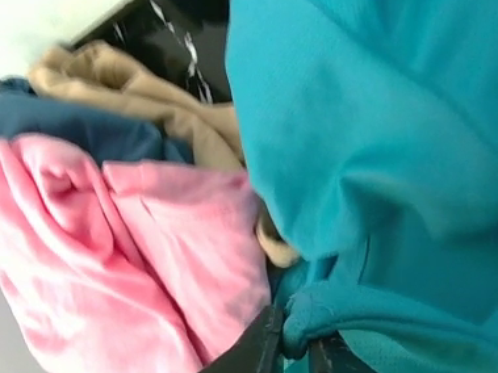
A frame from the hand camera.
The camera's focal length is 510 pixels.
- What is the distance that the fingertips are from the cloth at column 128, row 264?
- 14.8 cm
